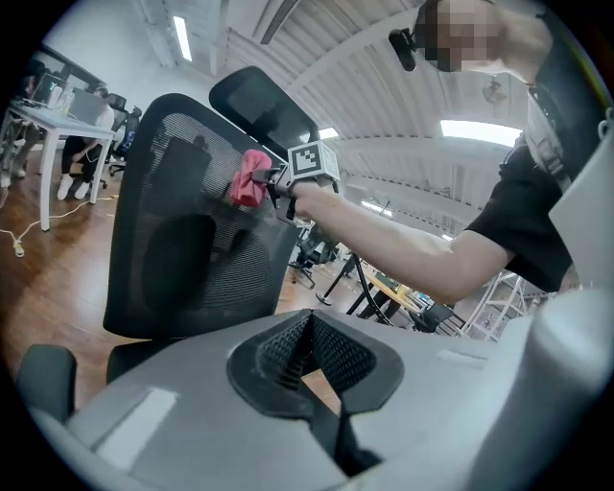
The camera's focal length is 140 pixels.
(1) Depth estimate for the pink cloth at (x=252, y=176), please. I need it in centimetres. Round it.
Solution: 31
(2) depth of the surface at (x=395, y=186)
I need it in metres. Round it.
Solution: 3.20
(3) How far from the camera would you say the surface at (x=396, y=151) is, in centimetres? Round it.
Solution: 195
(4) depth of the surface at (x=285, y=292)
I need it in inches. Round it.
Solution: 67
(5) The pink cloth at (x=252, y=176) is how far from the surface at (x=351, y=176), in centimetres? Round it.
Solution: 470
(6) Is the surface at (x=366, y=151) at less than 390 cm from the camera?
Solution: Yes.
